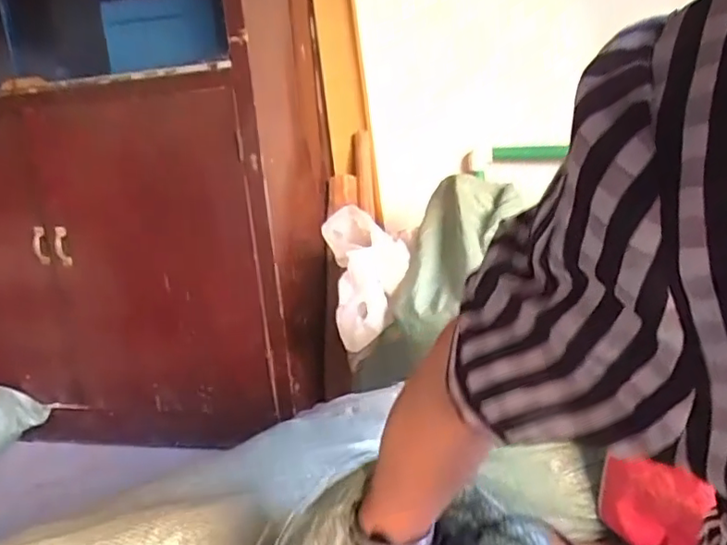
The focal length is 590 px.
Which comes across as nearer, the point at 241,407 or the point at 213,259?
the point at 241,407

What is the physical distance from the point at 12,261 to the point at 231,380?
2.159 ft

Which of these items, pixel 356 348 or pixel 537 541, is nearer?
pixel 537 541

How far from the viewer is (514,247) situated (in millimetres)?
292

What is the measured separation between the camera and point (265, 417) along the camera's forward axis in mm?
1291

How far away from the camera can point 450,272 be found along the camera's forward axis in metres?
1.056

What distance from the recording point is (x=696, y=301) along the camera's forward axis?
18.7 centimetres

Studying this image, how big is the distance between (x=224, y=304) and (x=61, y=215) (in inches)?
22.86

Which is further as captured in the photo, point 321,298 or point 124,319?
point 124,319

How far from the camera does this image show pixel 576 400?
26.8cm

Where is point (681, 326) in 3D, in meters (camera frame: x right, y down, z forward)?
(0.105, 0.018, 0.194)

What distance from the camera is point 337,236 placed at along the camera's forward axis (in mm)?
1176

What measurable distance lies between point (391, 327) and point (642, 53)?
0.878m

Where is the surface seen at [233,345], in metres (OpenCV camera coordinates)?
(-0.269, 0.152, 1.218)

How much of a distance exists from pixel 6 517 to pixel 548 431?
4.147 feet

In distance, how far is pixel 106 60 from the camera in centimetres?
140.0

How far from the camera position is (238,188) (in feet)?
3.979

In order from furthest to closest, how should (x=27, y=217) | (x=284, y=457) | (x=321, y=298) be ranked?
(x=27, y=217)
(x=321, y=298)
(x=284, y=457)

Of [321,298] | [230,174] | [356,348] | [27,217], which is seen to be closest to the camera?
[356,348]

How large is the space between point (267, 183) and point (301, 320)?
0.305m

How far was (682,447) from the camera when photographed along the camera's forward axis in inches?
8.65

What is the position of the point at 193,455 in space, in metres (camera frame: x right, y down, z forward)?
(-0.393, 0.425, 1.360)

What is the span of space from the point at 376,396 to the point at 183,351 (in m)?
0.606
